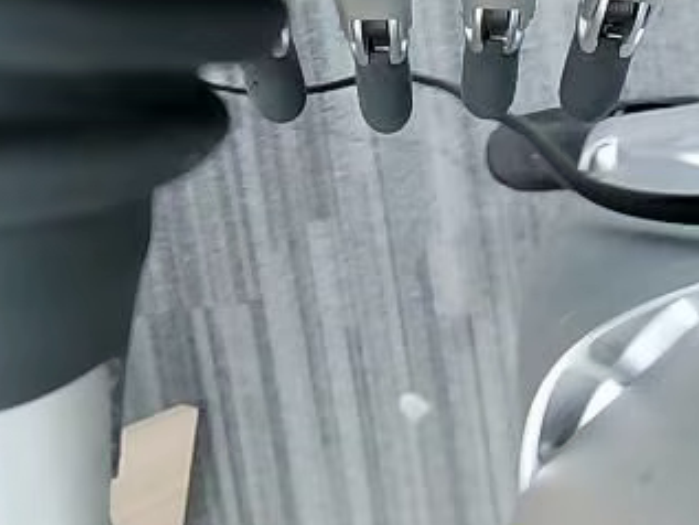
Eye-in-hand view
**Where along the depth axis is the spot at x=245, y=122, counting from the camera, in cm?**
approx. 65.0 cm

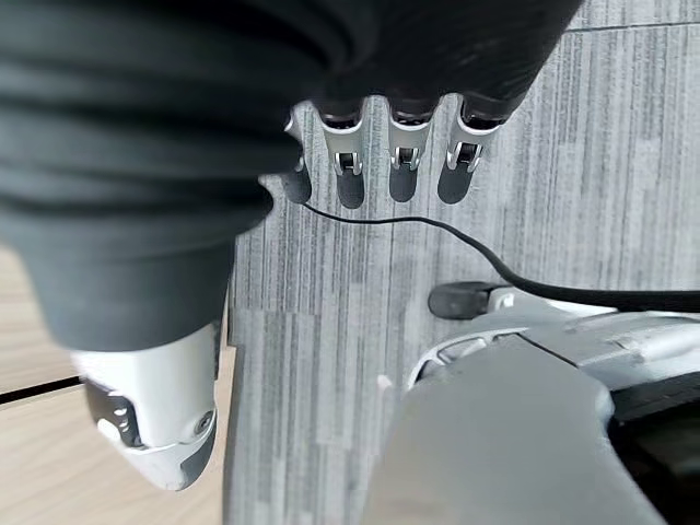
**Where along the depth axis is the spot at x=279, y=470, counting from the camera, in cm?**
approx. 70.2 cm

